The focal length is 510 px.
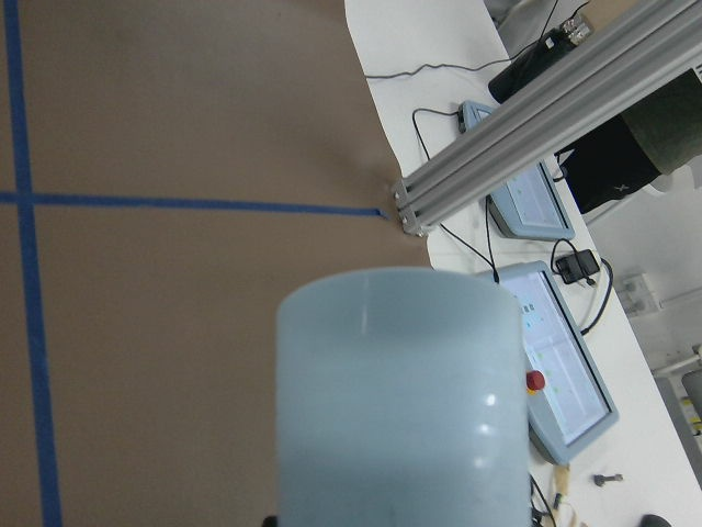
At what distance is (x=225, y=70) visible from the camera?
529 mm

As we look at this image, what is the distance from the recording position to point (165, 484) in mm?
340

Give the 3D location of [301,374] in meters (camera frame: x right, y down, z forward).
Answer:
(-0.018, 0.040, 0.178)

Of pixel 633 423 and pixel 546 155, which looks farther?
pixel 633 423

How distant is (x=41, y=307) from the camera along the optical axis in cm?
33.8

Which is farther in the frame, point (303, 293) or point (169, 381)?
point (169, 381)

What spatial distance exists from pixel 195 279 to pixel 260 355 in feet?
0.268

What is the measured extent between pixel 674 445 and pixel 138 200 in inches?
41.85

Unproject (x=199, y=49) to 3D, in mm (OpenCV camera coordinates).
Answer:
(-157, -217, 519)

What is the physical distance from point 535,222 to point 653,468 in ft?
1.597

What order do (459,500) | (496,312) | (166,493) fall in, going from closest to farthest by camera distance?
1. (459,500)
2. (496,312)
3. (166,493)

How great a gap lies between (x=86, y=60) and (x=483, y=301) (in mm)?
430

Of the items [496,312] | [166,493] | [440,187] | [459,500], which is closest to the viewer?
[459,500]

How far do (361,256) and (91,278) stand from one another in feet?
0.859

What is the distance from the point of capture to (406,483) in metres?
0.134

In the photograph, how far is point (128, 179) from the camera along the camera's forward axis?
16.30 inches

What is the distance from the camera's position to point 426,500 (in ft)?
0.431

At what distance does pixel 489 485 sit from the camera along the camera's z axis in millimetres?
131

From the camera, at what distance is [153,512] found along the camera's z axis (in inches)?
12.99

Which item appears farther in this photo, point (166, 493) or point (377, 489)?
point (166, 493)

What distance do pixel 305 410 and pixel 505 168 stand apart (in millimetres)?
381

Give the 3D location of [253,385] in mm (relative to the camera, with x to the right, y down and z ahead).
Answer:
(-79, 99, 407)

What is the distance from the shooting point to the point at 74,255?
1.197ft
